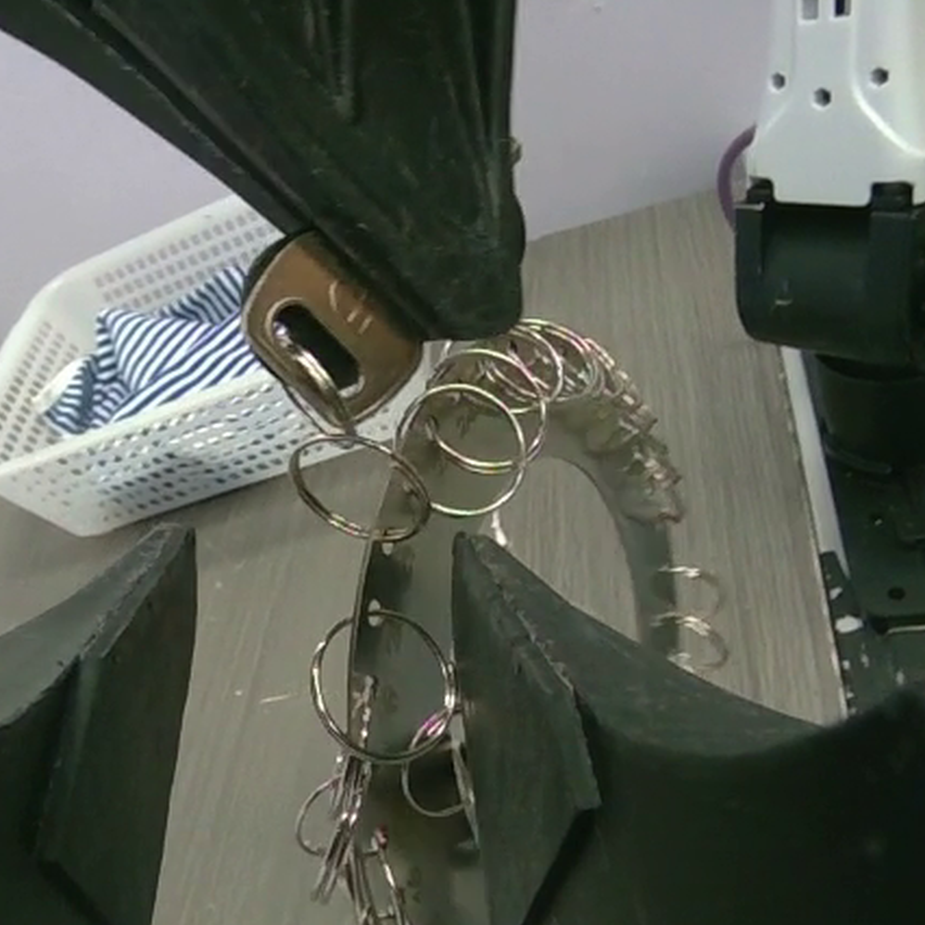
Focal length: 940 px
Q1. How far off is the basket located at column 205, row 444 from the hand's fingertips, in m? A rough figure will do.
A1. 0.44 meters

